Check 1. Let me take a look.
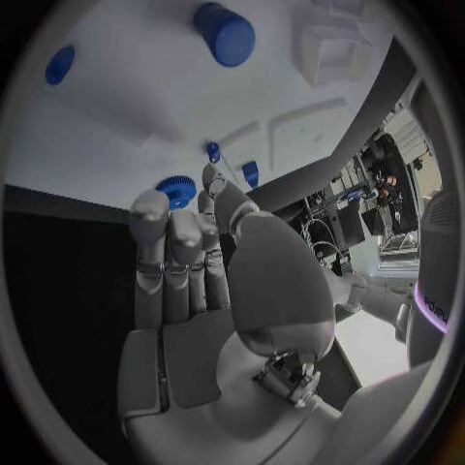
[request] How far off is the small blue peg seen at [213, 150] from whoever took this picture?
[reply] 127 mm
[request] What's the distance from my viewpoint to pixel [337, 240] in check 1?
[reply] 935 mm
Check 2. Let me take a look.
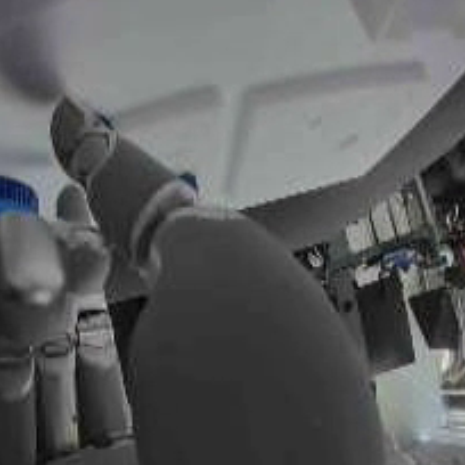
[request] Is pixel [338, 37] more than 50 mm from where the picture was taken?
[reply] yes
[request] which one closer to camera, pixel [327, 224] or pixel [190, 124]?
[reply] pixel [190, 124]
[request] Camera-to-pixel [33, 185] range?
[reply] 139 mm
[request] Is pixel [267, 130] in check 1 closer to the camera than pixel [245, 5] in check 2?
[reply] no
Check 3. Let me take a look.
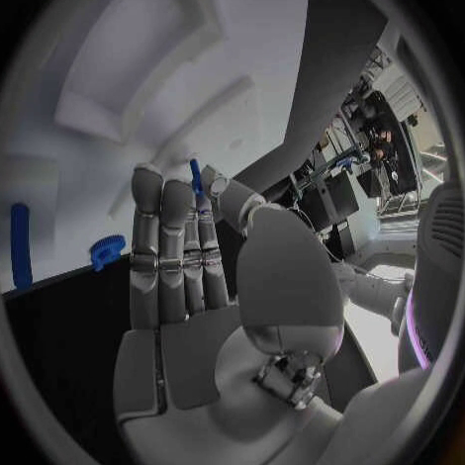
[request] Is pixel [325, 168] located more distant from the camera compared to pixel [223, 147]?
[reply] yes
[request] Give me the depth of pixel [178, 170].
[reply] 126 mm
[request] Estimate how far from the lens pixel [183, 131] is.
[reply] 88 mm
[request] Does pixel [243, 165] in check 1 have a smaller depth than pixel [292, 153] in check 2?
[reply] yes
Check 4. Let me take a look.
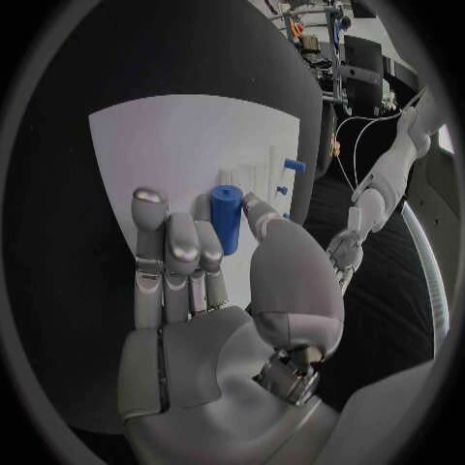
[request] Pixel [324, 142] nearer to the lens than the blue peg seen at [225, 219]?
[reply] no
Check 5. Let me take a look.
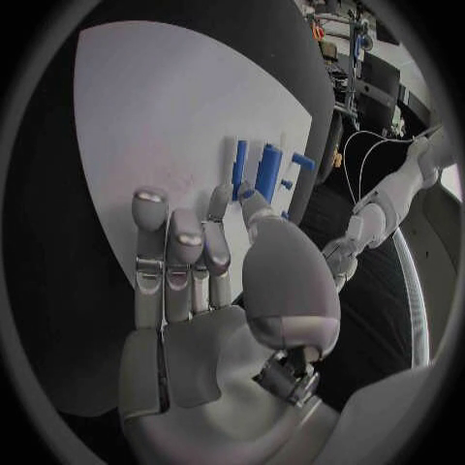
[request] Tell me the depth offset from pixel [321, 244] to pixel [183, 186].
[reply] -1029 mm
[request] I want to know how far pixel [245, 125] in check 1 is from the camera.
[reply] 123 mm
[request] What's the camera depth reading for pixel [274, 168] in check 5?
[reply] 134 mm
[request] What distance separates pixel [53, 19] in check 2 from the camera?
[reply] 73 mm
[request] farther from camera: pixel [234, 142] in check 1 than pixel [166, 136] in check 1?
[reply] yes
